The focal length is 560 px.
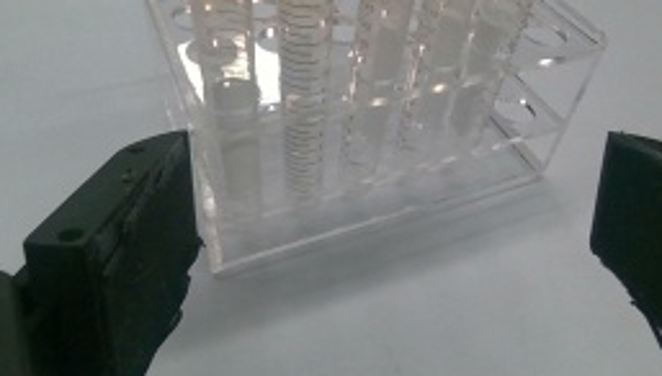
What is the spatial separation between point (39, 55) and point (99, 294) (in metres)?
0.271

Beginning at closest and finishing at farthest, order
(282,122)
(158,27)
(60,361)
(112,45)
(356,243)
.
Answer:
(60,361) → (282,122) → (158,27) → (356,243) → (112,45)

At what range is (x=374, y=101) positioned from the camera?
180 millimetres

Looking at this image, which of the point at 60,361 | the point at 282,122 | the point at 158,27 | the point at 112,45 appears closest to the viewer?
the point at 60,361

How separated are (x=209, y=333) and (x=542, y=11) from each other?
173 millimetres

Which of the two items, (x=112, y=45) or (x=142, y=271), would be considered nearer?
(x=142, y=271)

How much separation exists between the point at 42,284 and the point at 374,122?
13.6cm

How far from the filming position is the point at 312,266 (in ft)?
0.704

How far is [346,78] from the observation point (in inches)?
7.09

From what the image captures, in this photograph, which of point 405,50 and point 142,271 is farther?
point 405,50

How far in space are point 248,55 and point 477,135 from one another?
10.3 centimetres

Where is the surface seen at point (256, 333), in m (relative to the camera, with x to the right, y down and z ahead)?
(-0.026, 0.050, 0.195)

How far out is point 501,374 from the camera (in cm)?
19.0

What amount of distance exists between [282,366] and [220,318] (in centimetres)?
2.8

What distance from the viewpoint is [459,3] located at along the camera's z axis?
0.549 feet

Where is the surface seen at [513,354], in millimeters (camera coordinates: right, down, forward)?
(63, 57, 195)

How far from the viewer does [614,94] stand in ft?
0.985

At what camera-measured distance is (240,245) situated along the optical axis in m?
0.214

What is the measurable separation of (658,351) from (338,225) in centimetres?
12.4

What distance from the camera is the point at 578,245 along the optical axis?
229mm

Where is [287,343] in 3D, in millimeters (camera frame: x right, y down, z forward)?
(-15, 53, 193)

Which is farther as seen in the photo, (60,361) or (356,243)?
(356,243)

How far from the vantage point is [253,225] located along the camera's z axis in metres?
0.213
